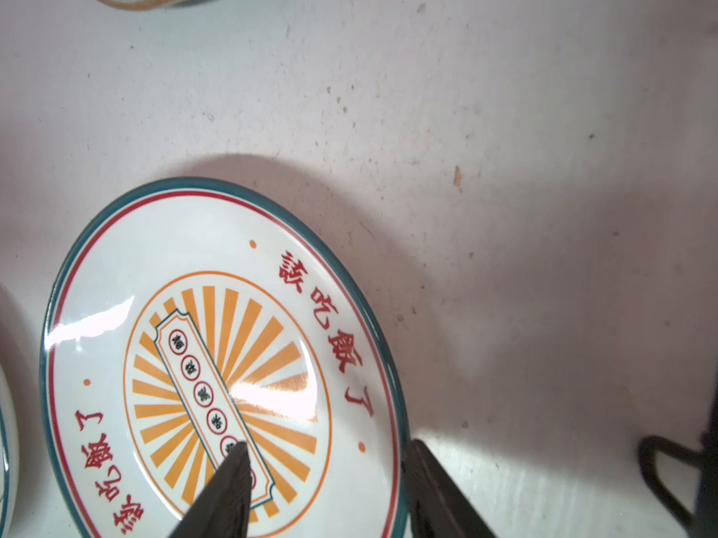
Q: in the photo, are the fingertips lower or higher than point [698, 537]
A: Higher.
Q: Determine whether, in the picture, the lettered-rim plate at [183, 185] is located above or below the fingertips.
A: Above.
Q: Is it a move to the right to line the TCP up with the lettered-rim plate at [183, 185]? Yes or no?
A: No.
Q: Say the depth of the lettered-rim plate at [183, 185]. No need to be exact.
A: 14 centimeters.
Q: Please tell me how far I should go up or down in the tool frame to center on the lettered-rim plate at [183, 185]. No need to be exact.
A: 6 centimeters up.
